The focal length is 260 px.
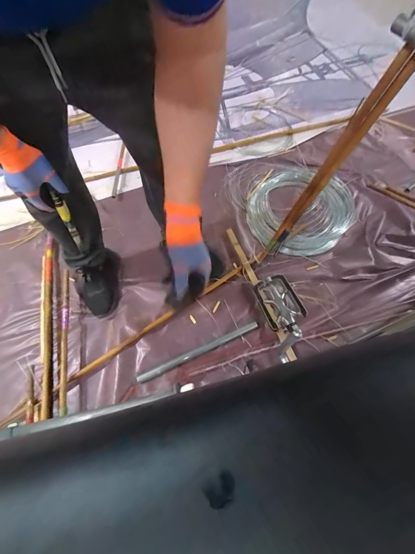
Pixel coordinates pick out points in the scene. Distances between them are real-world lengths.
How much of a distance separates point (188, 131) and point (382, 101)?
34.9 cm

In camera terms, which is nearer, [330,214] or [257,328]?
[257,328]

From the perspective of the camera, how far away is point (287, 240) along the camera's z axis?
1.12 meters

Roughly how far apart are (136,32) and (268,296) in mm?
499

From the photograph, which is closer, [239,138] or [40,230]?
[40,230]

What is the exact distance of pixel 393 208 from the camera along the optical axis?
115.7cm

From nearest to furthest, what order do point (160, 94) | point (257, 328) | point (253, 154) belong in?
1. point (160, 94)
2. point (257, 328)
3. point (253, 154)

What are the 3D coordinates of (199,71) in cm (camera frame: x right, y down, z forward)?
(-1.0, -27.5, 34.9)

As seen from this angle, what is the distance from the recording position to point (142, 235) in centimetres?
151.2

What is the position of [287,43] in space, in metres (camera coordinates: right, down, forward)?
(0.655, -1.904, 2.119)

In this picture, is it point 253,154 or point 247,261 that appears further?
point 253,154

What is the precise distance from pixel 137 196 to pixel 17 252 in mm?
663

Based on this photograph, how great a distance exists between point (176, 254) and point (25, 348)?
90.7 cm

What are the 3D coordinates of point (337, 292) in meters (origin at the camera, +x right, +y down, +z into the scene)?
(0.500, 0.059, 1.003)

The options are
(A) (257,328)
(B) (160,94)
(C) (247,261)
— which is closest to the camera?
(B) (160,94)

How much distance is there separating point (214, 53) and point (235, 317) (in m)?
0.76

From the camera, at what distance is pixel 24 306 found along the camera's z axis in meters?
1.02

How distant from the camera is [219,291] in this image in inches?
39.12

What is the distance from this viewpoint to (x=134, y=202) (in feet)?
4.87

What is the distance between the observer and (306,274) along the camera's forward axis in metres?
1.05

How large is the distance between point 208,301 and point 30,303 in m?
0.70

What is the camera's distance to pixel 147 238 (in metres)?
1.52

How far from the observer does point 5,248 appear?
3.647ft
